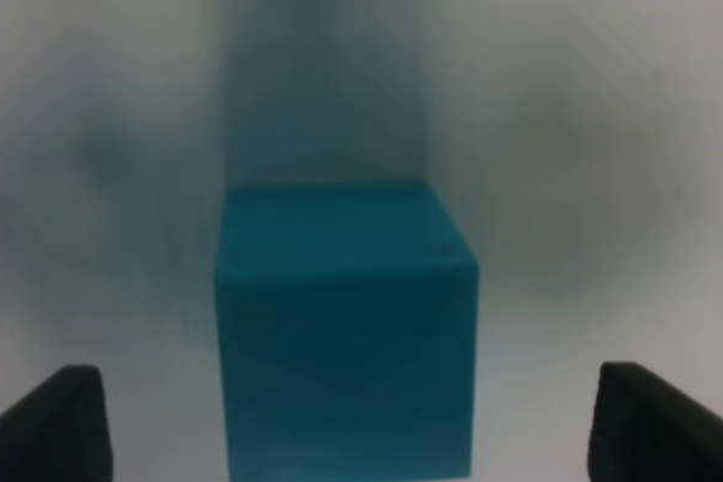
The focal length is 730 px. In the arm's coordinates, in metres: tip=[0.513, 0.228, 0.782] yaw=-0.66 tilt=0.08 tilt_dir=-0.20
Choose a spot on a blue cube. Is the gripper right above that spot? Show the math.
Blue cube: at (347, 339)
Spot straight below the gripper: (361, 388)
Error right in the image ~ -0.003 m
Error up in the image ~ 0.014 m
Image right, in the arm's axes = (cos(yaw), sin(yaw)) = (cos(-0.66), sin(-0.66)) = (0.790, -0.613)
Image up, in the arm's axes = (-sin(yaw), cos(yaw)) = (0.613, 0.790)
Move = error right * image right + error up * image up = -0.003 * (0.790, -0.613) + 0.014 * (0.613, 0.790) = (0.006, 0.013) m
Goal = tip + move = (0.513, 0.228) + (0.006, 0.013) = (0.519, 0.241) m
Distance to move = sqrt(0.006**2 + 0.013**2) = 0.014 m
Lined up (within 0.02 m)? 0.014 < 0.02, so yes
